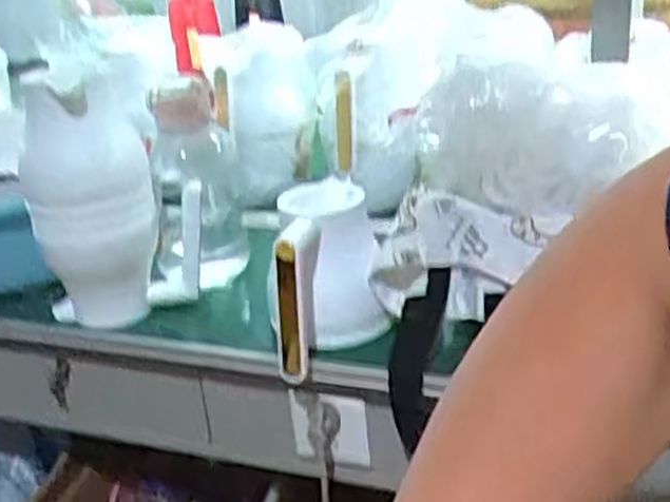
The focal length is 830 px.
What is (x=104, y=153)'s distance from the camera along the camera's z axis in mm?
901

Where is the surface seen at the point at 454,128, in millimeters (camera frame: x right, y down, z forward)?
(117, -120, 821)

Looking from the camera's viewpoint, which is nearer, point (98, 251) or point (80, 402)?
point (98, 251)

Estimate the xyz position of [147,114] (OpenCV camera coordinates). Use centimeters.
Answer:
(-22.5, -16.4, 99.5)

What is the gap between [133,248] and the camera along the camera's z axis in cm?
94.9

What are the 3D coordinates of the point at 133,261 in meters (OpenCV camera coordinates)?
(-0.231, 0.011, 0.949)

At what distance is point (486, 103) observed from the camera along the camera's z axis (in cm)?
78.8

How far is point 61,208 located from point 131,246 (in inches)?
3.49

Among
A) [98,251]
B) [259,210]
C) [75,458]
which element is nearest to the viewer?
[98,251]

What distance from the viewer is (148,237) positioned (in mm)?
954

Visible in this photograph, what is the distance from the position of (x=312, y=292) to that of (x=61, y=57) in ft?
2.347

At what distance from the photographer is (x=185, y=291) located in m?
0.992

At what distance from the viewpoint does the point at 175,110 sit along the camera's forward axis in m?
0.996

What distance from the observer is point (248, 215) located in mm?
1225

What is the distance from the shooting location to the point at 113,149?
915mm

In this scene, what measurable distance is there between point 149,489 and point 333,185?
2.236 feet

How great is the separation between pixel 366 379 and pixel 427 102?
0.913ft

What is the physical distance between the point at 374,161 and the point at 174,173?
0.988 ft

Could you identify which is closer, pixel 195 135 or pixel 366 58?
pixel 195 135

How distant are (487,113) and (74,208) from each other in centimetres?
45.5

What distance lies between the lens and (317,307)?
0.867 metres

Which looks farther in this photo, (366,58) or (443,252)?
(366,58)

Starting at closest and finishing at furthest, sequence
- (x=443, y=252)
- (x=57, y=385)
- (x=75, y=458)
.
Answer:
(x=443, y=252)
(x=57, y=385)
(x=75, y=458)
